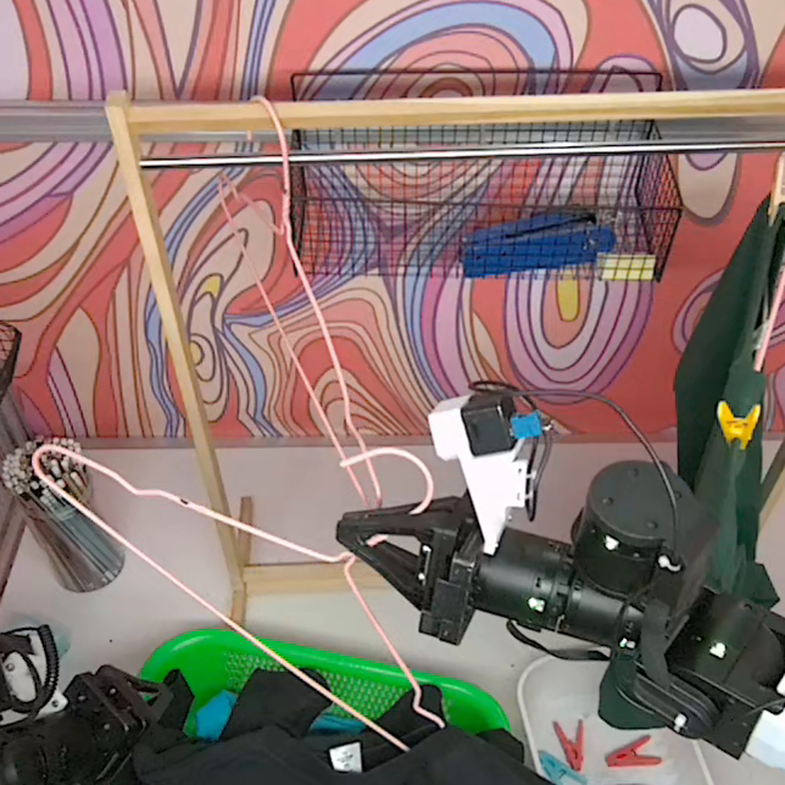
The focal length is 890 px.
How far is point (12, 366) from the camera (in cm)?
90.2
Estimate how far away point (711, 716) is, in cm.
49.8
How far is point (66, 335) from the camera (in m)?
1.14
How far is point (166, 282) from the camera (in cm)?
69.8
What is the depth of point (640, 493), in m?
0.49
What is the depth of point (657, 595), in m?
0.49
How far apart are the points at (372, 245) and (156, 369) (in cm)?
34.4
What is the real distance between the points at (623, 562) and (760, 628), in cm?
10.0
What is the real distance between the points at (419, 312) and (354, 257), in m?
0.11
